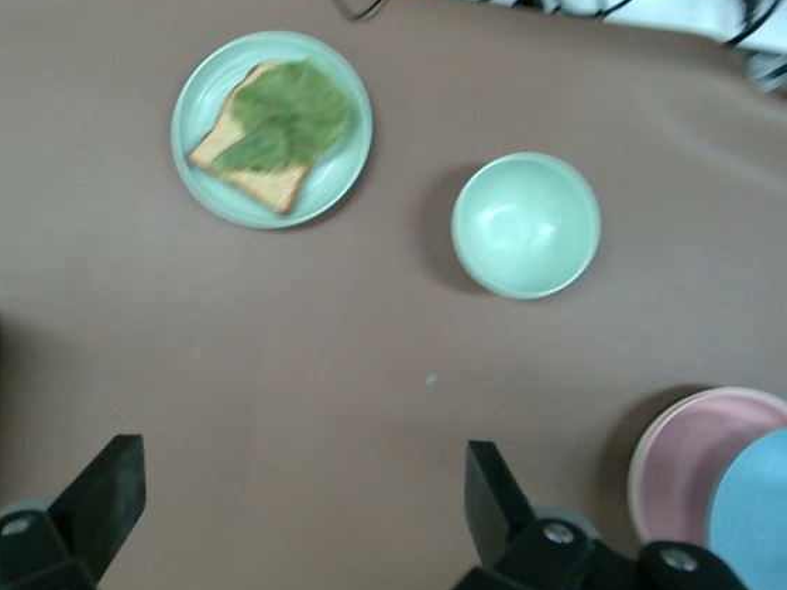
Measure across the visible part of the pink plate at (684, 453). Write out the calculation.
Actual size ~ 17.4 cm
Opposite edges: (641, 539), (743, 388)
Size in pixels = sqrt((743 - 641)**2 + (539 - 388)**2) = 182 px
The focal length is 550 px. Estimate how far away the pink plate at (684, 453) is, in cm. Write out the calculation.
Distance from the camera = focal length * actual size / size in pixels = 550 * 17.4 / 182 = 52.6 cm
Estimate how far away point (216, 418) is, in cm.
55.5
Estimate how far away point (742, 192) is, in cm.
56.4
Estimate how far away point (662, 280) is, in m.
0.559
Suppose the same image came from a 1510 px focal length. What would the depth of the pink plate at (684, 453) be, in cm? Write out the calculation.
Distance from the camera = focal length * actual size / size in pixels = 1510 * 17.4 / 182 = 144.4 cm
